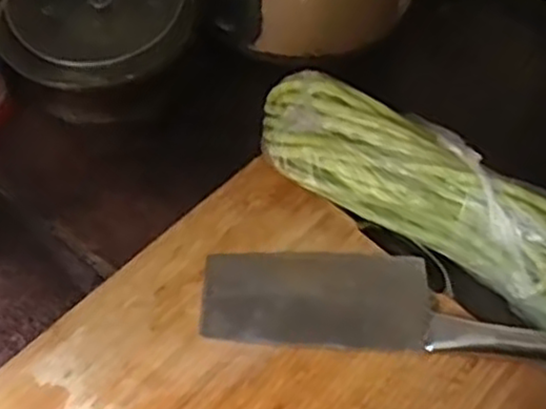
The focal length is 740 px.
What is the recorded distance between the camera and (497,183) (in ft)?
1.978

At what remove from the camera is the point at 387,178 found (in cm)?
61.9

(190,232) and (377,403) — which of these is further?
(190,232)

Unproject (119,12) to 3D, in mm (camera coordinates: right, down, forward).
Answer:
(-145, -182, 702)

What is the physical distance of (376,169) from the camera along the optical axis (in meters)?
0.624

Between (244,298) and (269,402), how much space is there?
0.087 metres

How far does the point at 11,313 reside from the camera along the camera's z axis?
636mm

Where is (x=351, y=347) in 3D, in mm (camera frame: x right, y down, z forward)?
(64, 115, 599)

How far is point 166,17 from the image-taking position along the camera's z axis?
0.708m

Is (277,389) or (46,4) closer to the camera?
(277,389)

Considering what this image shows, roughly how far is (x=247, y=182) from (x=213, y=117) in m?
0.106

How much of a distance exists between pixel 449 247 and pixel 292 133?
168mm

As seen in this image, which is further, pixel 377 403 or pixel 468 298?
pixel 468 298

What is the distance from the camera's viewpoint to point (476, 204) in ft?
1.995

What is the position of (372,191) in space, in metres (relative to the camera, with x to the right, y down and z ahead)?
(0.085, -0.011, 0.627)

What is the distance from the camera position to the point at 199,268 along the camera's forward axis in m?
0.633

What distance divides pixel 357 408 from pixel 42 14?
0.450 m

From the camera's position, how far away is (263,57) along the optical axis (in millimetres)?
730

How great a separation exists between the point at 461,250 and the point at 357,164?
11.4 cm

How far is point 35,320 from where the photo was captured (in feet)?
2.079

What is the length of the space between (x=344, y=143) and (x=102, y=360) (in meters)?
0.265
